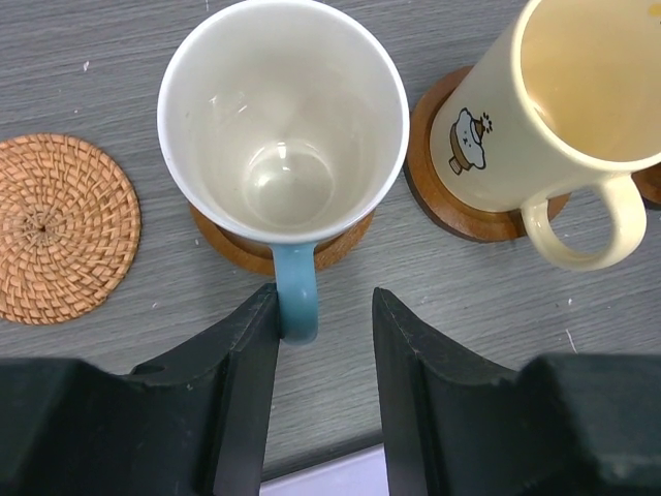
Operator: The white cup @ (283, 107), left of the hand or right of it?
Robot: left
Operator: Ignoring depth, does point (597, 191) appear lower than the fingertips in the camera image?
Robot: no
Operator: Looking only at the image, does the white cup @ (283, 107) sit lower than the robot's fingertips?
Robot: no
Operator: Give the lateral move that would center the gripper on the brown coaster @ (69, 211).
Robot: 14.3 cm left
